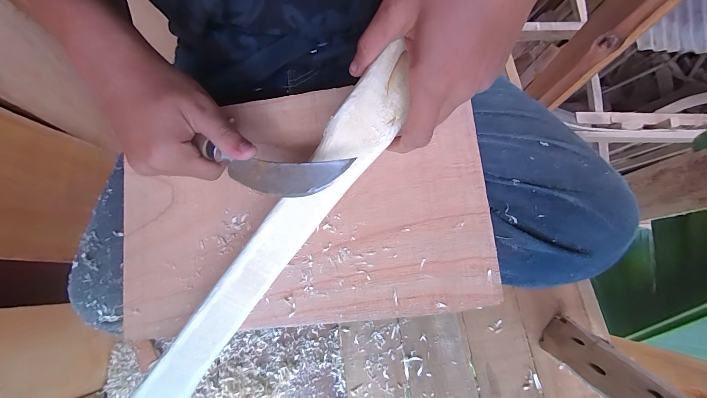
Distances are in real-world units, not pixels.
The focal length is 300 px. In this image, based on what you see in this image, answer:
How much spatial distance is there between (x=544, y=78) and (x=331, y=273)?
463 mm

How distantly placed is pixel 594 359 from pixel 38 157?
2.364ft

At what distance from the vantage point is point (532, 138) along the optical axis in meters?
0.27

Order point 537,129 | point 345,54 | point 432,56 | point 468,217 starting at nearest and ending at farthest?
1. point 432,56
2. point 468,217
3. point 537,129
4. point 345,54

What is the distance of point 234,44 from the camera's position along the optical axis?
31.6cm

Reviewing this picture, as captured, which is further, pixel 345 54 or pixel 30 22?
pixel 30 22

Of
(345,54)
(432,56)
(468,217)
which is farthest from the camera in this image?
(345,54)

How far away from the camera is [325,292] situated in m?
0.25

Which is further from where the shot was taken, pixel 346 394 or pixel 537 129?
pixel 346 394

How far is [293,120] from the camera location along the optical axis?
280 millimetres

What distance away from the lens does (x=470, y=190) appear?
0.812ft

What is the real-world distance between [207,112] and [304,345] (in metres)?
0.35

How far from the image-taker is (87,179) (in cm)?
44.2

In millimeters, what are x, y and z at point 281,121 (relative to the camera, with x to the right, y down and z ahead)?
(-67, -72, 281)

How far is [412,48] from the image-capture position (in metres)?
0.19

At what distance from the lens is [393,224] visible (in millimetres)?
253

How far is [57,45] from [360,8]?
46.1 centimetres

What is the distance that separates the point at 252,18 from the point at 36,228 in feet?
1.20

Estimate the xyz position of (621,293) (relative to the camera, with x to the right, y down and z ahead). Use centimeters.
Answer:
(66.8, 23.4, 74.8)

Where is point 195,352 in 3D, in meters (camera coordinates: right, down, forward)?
(-0.125, 0.121, 0.238)

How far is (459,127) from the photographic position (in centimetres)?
25.7

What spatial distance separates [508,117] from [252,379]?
45.6 cm

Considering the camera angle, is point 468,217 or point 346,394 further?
point 346,394
